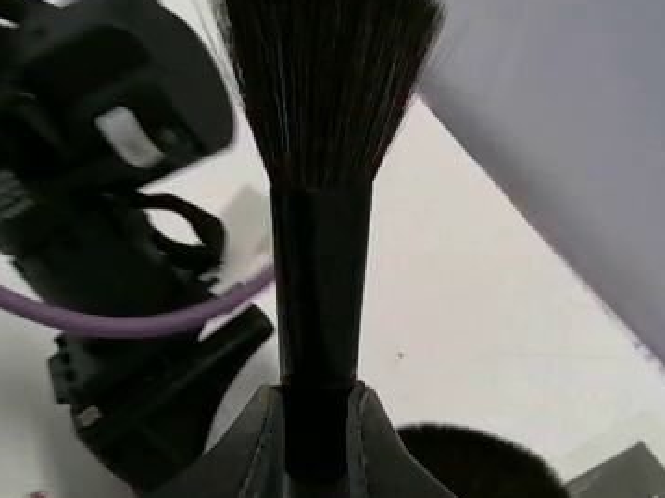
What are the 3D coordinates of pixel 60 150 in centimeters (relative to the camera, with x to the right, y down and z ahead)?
(-10.0, -3.6, 27.4)

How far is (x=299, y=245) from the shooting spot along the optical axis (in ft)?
0.401

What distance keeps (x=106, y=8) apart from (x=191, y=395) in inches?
6.39

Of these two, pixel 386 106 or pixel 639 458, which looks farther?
pixel 639 458

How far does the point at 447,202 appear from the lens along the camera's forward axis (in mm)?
605

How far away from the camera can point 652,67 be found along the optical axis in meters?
0.484

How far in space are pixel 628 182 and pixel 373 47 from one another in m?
0.460

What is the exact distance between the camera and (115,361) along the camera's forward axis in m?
0.315

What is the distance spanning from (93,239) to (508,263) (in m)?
0.353

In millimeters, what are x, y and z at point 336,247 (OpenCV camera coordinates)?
(1, 0, 123)

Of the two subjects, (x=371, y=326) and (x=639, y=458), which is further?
(x=371, y=326)

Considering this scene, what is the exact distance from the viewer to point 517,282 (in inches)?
21.70

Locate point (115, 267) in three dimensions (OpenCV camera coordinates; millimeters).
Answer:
(-90, 8, 304)

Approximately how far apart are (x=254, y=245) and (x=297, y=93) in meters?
0.241

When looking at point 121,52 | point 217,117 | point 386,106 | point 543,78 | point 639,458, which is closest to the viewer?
point 386,106

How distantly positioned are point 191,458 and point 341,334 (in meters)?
0.242

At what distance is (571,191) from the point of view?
22.77 inches

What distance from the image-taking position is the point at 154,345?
31.8cm

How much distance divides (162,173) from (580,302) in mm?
371

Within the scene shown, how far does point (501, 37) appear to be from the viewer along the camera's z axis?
0.612 meters

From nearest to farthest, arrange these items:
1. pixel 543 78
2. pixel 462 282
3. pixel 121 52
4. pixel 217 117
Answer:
1. pixel 121 52
2. pixel 217 117
3. pixel 462 282
4. pixel 543 78

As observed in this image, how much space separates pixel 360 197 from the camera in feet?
0.403
